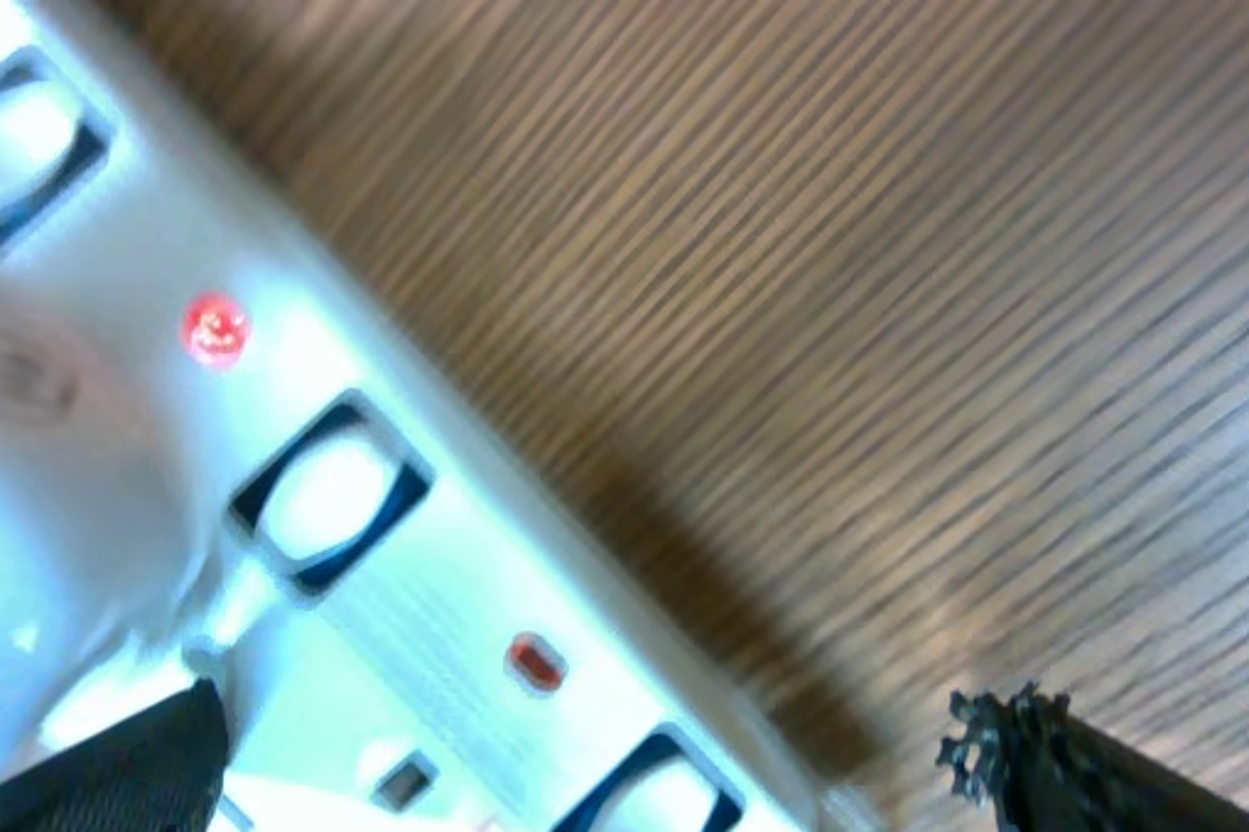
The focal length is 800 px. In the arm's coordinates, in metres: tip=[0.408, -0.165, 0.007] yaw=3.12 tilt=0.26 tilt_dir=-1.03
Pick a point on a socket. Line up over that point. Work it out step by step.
Socket: pixel (396, 614)
Where the gripper would land: (608, 731)
Offset right in the picture ≈ -0.025 m
Offset up in the picture ≈ 0.014 m
Picture right, in the arm's axes = (cos(yaw), sin(yaw)) = (cos(3.12), sin(3.12)) = (-1.000, 0.022)
Picture up, in the arm's axes = (-sin(yaw), cos(yaw)) = (-0.022, -1.000)
Move = offset right × picture right + offset up × picture up = -0.025 × (-1.000, 0.022) + 0.014 × (-0.022, -1.000) = (0.025, -0.015) m
Goal = tip + move = (0.408, -0.165) + (0.025, -0.015) = (0.433, -0.180) m
Distance to move = √(0.025² + (-0.015)²) = 0.029 m
Lined up to begin with (within 0.02 m)? 0.029 ≥ 0.02, so no
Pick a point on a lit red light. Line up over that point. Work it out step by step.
Lit red light: pixel (214, 327)
Where the gripper would land: (608, 731)
Offset right in the picture ≈ -0.046 m
Offset up in the picture ≈ 0.047 m
Picture right, in the arm's axes = (cos(yaw), sin(yaw)) = (cos(3.12), sin(3.12)) = (-1.000, 0.022)
Picture up, in the arm's axes = (-sin(yaw), cos(yaw)) = (-0.022, -1.000)
Move = offset right × picture right + offset up × picture up = -0.046 × (-1.000, 0.022) + 0.047 × (-0.022, -1.000) = (0.045, -0.048) m
Goal = tip + move = (0.408, -0.165) + (0.045, -0.048) = (0.453, -0.213) m
Distance to move = √(0.045² + (-0.048)²) = 0.066 m
Lined up to begin with (within 0.02 m)? 0.066 ≥ 0.02, so no
